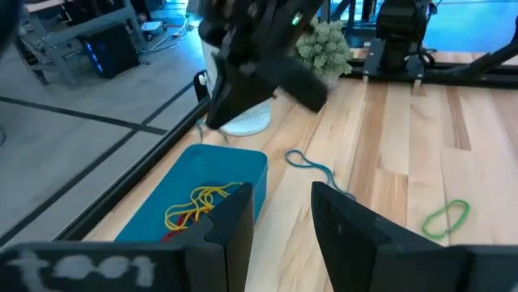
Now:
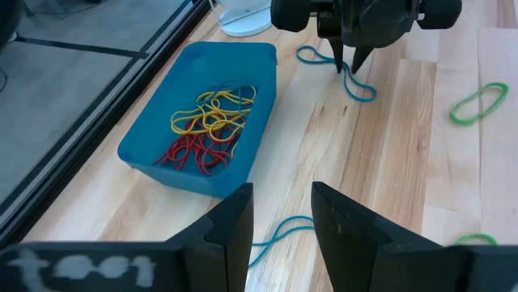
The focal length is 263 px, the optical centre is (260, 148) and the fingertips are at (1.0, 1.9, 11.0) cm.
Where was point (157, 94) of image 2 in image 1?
[156, 190]
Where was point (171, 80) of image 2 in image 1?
[171, 176]
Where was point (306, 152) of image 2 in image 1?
[291, 255]
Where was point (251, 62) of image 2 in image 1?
[244, 166]
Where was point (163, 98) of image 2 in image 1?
[160, 192]
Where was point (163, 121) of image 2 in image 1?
[158, 213]
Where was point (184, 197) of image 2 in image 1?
out of view
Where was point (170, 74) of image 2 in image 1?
[171, 171]
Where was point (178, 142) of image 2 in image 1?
[169, 235]
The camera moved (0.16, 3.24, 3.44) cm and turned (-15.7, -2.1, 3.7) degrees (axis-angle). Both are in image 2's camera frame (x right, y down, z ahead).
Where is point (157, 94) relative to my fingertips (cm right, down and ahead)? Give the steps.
In image 1: (156, 190)
Lens distortion: small
Corrected for the turn = (156, 190) rotated by (15.7, 2.1, -3.7) degrees = (168, 124)
Shift in y = 124 - 94 = 30 px
Pixels from centre = 124 - 148 = -24 px
Depth = (focal length * move down - pixels from centre * move ahead) / shift = (263 * 3.24 - (-24) * 3.44) / 30 = (852.12 - (-82.56)) / 30 = 934.68 / 30 = 31.2 cm
Right of the camera = (x - centre x) * depth / focal length = (157 - 260) * 31.2 / 263 = -12.2 cm
Down from the camera = (y - centre y) * depth / focal length = (94 - 148) * 31.2 / 263 = -6.4 cm
Offset = (right, down, depth) - fingertips = (-12.2, -6.4, 31.2) - (1.0, 1.9, 11.0) = (-13.2, -8.3, 20.2) cm
Is that point where the fingertips would close? no
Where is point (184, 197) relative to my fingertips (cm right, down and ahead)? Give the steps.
In image 1: out of view, so can't triangulate
Depth: about 29.6 cm
Right of the camera = (x - centre x) * depth / focal length = (184 - 260) * 29.6 / 263 = -8.6 cm
Down from the camera = (y - centre y) * depth / focal length = (197 - 148) * 29.6 / 263 = 5.5 cm
Offset = (right, down, depth) - fingertips = (-8.6, 5.5, 29.6) - (1.0, 1.9, 11.0) = (-9.6, 3.6, 18.6) cm
Is that point where the fingertips would close? no
